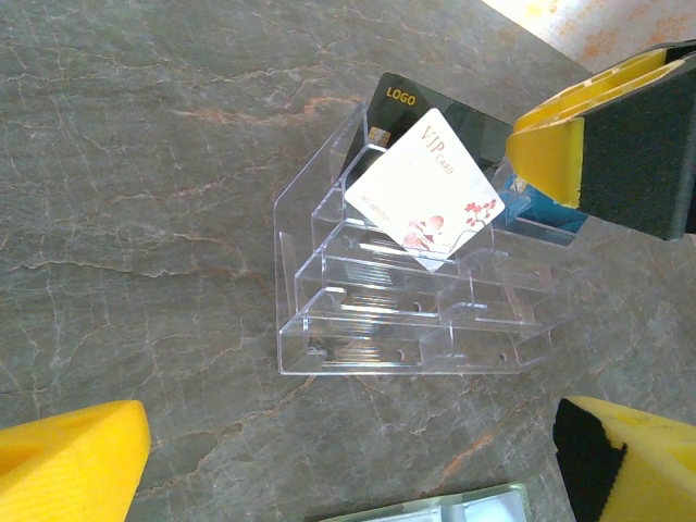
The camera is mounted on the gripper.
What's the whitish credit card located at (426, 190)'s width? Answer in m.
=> approx. 0.054 m
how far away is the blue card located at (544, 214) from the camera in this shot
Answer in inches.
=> approx. 10.4 in
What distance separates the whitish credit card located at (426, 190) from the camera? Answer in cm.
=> approx. 20.5 cm
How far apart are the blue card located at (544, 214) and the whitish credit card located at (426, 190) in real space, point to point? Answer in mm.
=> approx. 104 mm
